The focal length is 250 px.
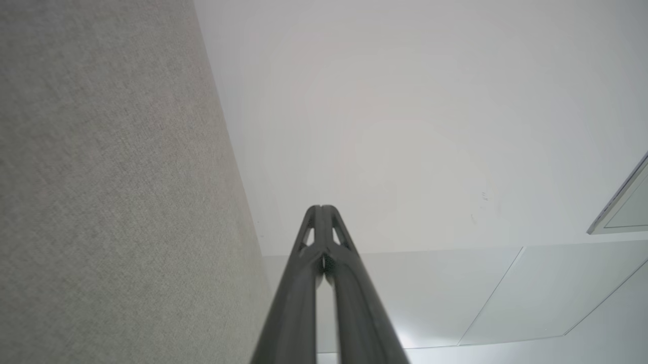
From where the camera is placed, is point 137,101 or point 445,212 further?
point 445,212

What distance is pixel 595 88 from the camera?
1.451 ft

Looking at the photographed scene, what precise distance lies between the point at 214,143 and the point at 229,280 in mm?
195

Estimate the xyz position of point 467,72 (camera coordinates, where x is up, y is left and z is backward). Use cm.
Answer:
(18.3, -26.3, -44.5)

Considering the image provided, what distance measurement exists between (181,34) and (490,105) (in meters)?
0.52

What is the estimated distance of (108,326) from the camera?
0.16 m

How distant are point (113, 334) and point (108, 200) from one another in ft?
0.30

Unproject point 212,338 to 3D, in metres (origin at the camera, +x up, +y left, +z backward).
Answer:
(-0.204, 0.134, -0.298)

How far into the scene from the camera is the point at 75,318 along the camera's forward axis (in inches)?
5.39

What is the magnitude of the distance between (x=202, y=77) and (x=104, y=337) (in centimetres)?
27.7

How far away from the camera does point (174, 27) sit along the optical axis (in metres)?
0.25

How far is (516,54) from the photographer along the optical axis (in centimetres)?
41.9

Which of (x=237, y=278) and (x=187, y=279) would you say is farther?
(x=237, y=278)

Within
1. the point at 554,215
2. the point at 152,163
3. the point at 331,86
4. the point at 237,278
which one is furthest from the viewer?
the point at 554,215

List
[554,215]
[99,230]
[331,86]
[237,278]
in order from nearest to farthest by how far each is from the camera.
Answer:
[99,230]
[237,278]
[331,86]
[554,215]

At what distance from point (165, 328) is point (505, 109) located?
609 millimetres

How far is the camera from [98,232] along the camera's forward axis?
15.3cm

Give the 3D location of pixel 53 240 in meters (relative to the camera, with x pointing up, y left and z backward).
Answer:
(-0.037, 0.145, -0.127)

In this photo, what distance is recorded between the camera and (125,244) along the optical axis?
0.17 metres

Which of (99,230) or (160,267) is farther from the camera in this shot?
(160,267)

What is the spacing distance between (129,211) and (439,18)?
503 mm

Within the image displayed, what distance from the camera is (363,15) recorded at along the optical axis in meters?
0.42

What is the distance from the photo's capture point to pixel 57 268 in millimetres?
129
